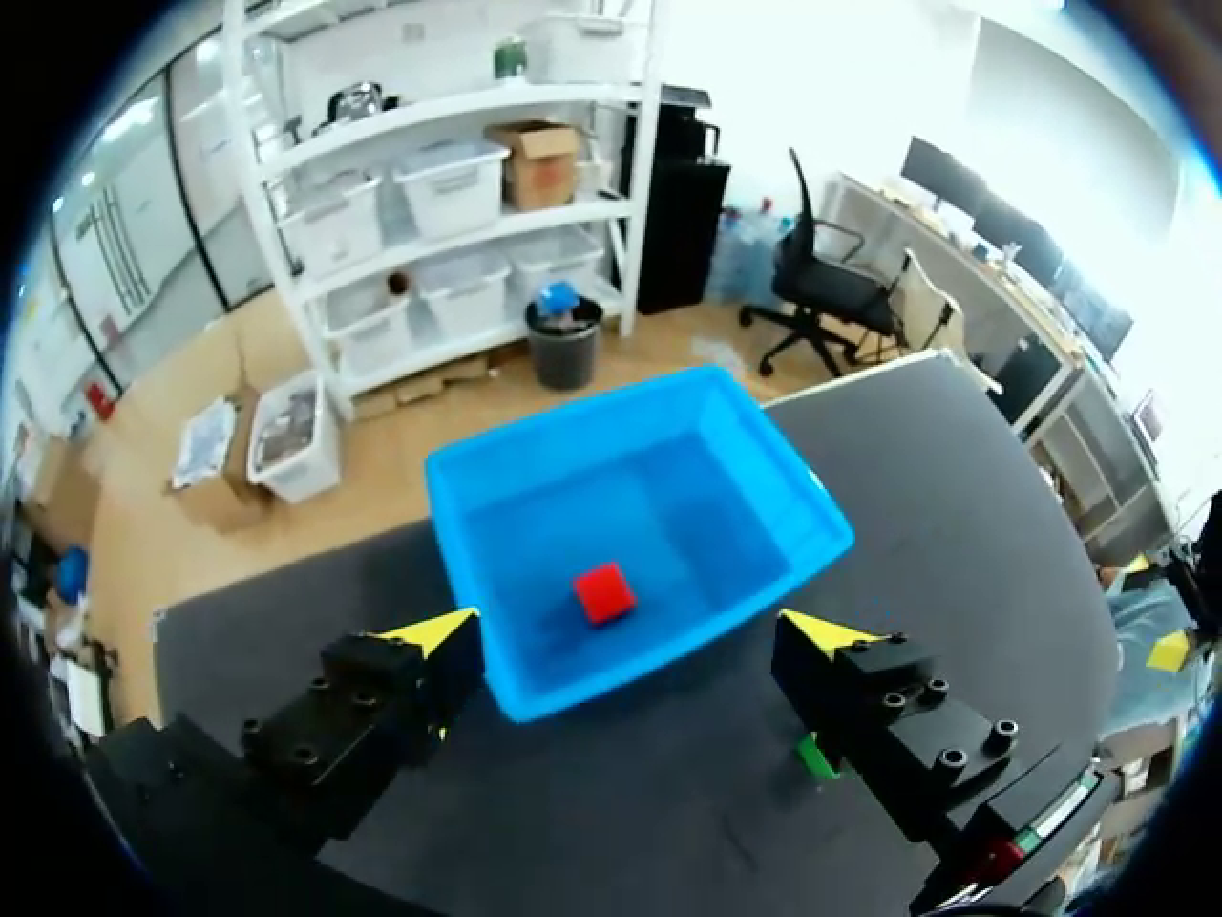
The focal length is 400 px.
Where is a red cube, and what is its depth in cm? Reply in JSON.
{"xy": [604, 593], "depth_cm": 23.7}
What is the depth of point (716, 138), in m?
1.152
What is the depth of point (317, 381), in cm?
104.9
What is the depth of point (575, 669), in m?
0.235
